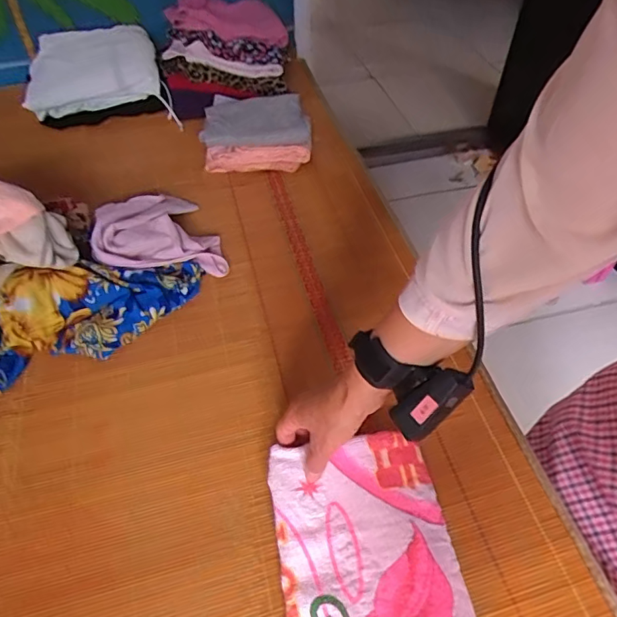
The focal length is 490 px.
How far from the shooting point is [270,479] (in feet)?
1.650

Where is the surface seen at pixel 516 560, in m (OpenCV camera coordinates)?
(0.204, 0.247, 0.480)

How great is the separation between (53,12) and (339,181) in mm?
597

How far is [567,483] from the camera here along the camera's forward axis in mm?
546

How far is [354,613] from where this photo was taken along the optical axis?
43.1cm

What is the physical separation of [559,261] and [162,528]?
44.5cm

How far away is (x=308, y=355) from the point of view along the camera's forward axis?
0.634m

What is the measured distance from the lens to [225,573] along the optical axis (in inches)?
18.67

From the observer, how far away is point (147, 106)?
967 mm

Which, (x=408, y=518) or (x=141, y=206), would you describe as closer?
(x=408, y=518)

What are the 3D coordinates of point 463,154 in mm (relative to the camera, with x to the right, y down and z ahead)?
(643, -638, 2024)

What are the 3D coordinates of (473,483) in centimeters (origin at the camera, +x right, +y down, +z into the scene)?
(17.8, 18.9, 52.8)

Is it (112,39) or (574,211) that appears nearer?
(574,211)

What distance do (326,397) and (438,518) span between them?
0.547 feet

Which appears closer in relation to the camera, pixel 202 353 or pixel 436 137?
pixel 202 353

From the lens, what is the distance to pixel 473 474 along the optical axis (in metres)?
0.534

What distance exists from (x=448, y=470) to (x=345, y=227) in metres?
0.426

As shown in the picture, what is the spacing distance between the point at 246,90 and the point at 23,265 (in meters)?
0.568

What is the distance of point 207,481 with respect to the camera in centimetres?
53.0

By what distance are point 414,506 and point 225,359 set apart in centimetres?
28.6

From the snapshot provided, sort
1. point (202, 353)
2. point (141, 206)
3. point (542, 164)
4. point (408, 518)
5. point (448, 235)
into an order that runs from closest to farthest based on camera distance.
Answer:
point (542, 164), point (448, 235), point (408, 518), point (202, 353), point (141, 206)

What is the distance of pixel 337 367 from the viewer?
2.052 ft

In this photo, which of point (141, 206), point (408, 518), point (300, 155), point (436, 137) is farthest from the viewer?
point (436, 137)
